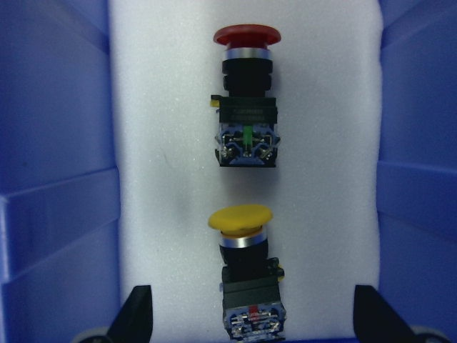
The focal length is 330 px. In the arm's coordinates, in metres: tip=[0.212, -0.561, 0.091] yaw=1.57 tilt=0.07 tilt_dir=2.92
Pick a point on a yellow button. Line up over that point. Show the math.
Yellow button: pixel (237, 221)
Spot straight below the gripper: (251, 269)
Error right in the image: about -0.007 m
Error up in the image: about 0.028 m
Image right, in the arm's axes = (cos(yaw), sin(yaw)) = (cos(1.57), sin(1.57)) = (0.001, 1.000)
Image up, in the arm's axes = (-sin(yaw), cos(yaw)) = (-1.000, 0.001)
Move = error right * image right + error up * image up = -0.007 * (0.001, 1.000) + 0.028 * (-1.000, 0.001) = (-0.028, -0.007) m
Goal = tip + move = (0.212, -0.561) + (-0.028, -0.007) = (0.184, -0.568) m
Length of the move = sqrt((-0.028)^2 + (-0.007)^2) = 0.029 m
Lined up before the move (within 0.02 m)? 0.029 >= 0.02, so no
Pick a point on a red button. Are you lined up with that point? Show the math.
Red button: pixel (245, 35)
Spot straight below the gripper: (251, 269)
Error right in the image: about -0.001 m
Error up in the image: about 0.131 m
Image right, in the arm's axes = (cos(yaw), sin(yaw)) = (cos(1.57), sin(1.57)) = (0.001, 1.000)
Image up, in the arm's axes = (-sin(yaw), cos(yaw)) = (-1.000, 0.001)
Move = error right * image right + error up * image up = -0.001 * (0.001, 1.000) + 0.131 * (-1.000, 0.001) = (-0.131, -0.001) m
Goal = tip + move = (0.212, -0.561) + (-0.131, -0.001) = (0.081, -0.562) m
Length of the move = sqrt((-0.131)^2 + (-0.001)^2) = 0.131 m
Lined up (within 0.02 m)? 0.131 >= 0.02, so no
